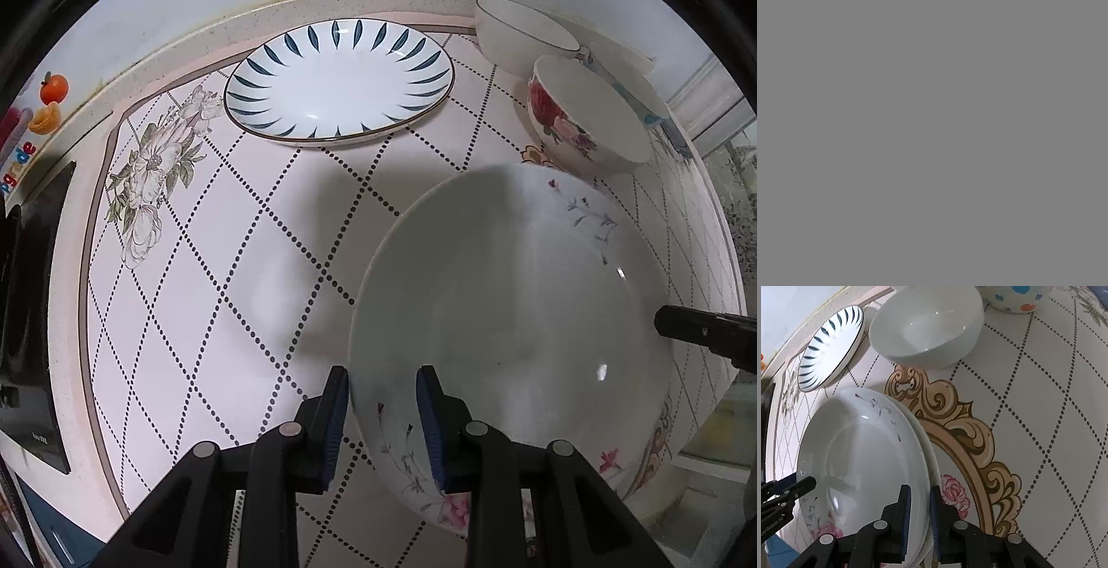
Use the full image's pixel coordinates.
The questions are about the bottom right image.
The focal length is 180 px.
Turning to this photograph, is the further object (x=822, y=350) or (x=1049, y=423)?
(x=822, y=350)

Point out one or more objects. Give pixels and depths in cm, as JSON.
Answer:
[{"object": "round table", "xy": [1048, 411], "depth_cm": 14.2}]

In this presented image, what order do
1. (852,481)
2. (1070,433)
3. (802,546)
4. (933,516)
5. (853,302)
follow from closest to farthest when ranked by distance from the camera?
(933,516)
(1070,433)
(852,481)
(802,546)
(853,302)

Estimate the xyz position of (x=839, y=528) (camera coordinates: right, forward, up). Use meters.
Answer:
(-0.121, 0.174, -0.129)

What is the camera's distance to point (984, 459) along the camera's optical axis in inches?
6.12

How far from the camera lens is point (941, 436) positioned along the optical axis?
0.17 m

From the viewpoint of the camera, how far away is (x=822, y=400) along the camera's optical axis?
0.847 feet

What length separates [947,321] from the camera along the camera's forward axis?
188 millimetres

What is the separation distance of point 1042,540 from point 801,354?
1.984 feet

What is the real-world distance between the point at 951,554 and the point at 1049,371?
7.13 inches

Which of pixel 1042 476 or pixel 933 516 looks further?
pixel 1042 476

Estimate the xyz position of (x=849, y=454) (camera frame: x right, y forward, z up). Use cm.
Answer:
(-9.9, 18.6, -3.0)

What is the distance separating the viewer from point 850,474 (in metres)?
0.19

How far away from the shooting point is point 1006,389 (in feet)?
0.53

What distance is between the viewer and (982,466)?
15.5 centimetres

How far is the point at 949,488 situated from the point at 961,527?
90mm

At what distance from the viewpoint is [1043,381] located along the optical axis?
0.487ft

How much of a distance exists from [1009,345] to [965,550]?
7.52 inches
